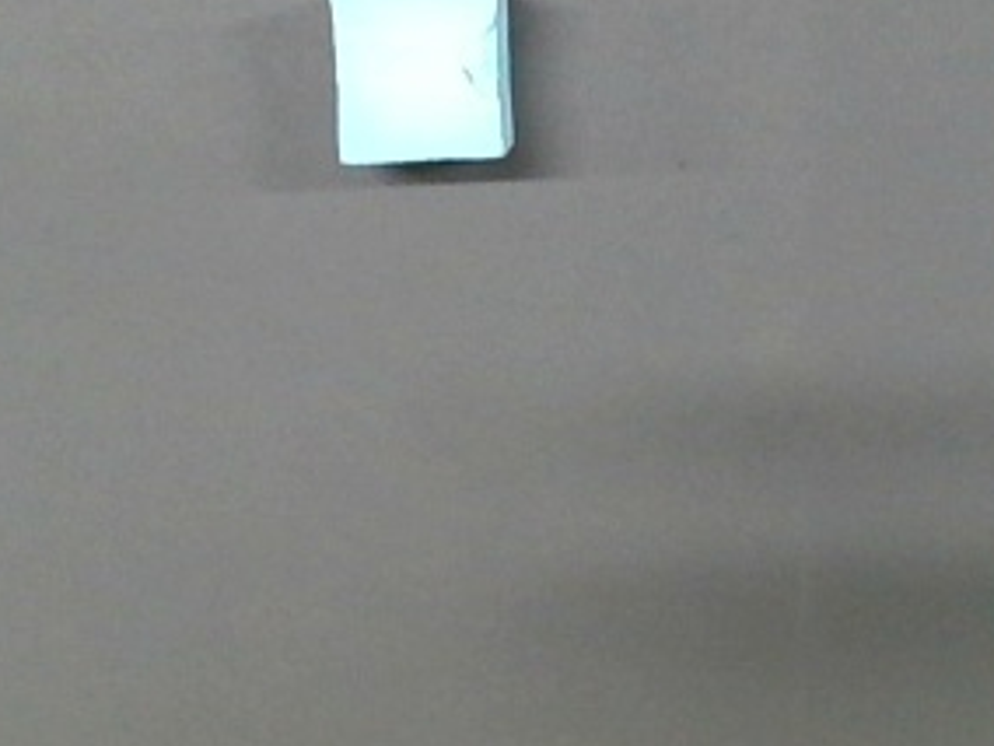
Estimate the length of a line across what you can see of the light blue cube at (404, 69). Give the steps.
Physical size ~ 5.9 cm
Edge pixels: (337, 73), (508, 64)
Size in the image = sqrt((508 - 337)**2 + (73 - 64)**2) = 171 px
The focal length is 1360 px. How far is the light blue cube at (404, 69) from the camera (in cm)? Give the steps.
Depth = focal length * physical size / size in the image = 1360 * 5.9 / 171 = 46.9 cm
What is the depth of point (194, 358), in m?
0.547
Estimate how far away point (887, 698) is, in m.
0.574
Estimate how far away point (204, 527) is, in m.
0.565
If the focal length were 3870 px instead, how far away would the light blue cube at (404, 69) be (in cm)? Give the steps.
Depth = focal length * physical size / size in the image = 3870 * 5.9 / 171 = 133.5 cm
